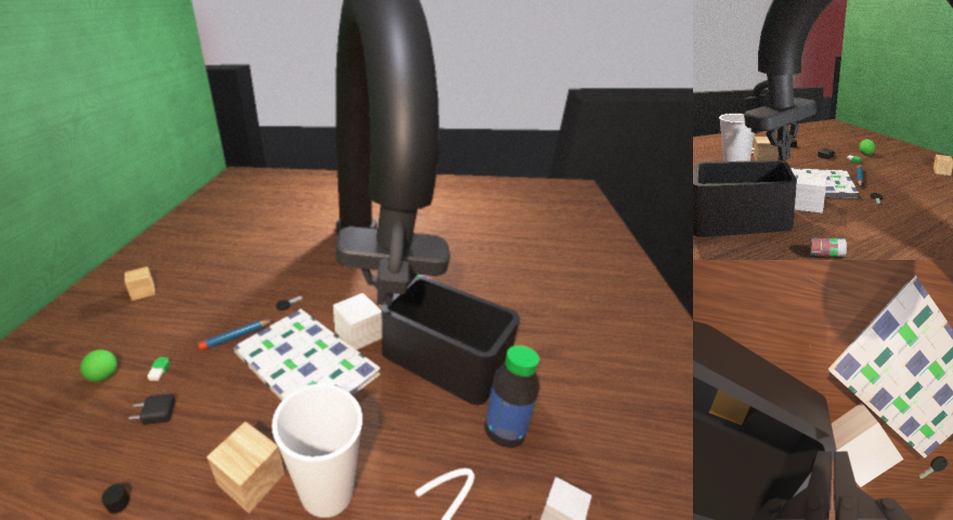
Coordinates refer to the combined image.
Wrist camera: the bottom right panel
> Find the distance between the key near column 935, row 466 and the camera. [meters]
The key near column 935, row 466 sits about 0.21 m away.
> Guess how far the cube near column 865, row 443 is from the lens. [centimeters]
I'd estimate 14 cm.
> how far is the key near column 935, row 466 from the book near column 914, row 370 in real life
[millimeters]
I'd say 158 mm.
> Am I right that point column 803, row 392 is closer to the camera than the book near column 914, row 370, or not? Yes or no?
Yes
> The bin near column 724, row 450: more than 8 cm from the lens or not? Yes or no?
Yes
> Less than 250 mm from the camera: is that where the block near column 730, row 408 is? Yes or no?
Yes
